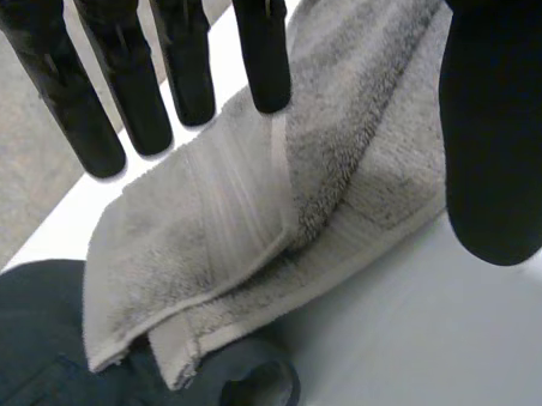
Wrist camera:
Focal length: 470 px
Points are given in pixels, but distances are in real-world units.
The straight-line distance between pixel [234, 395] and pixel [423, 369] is 64 mm.
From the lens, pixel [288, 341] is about 179 mm away.
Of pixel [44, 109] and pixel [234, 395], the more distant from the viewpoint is pixel [44, 109].
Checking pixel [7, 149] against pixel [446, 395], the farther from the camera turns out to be pixel [7, 149].
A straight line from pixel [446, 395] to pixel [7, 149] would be 592 mm long.
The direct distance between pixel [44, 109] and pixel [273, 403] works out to 543 mm.
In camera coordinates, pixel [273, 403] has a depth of 155 mm.
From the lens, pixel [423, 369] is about 140 mm away.
